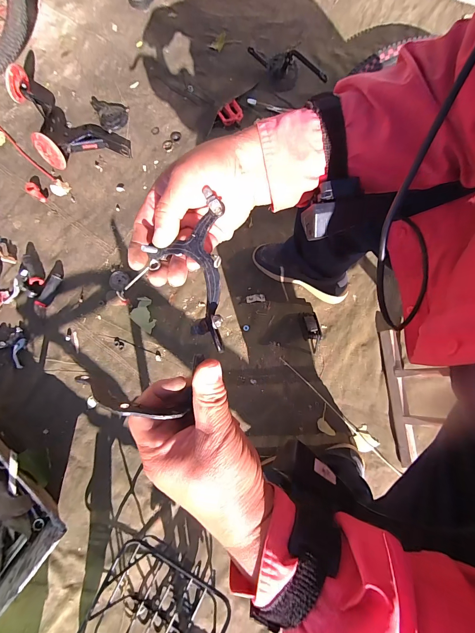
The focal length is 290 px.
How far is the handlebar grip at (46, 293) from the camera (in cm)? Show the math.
Edge pixels: (58, 274), (39, 307)
Real size ≈ 11.0 cm
Apparent size = √((58 − 39)² + (307 − 274)²) = 38 px
Depth = focal length × real size / apparent size = 290 × 11.0 / 38 = 83.9 cm
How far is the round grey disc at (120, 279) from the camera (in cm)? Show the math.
Edge pixels: (119, 270), (119, 291)
Real size ≈ 6.4 cm
Apparent size = 291 − 270 = 21 px
Depth = focal length × real size / apparent size = 290 × 6.4 / 21 = 88.4 cm
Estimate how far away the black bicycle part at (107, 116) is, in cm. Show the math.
Edge pixels: (93, 109), (128, 109)
Real size ≈ 12.0 cm
Apparent size = 128 − 93 = 35 px
Depth = focal length × real size / apparent size = 290 × 12.0 / 35 = 99.4 cm
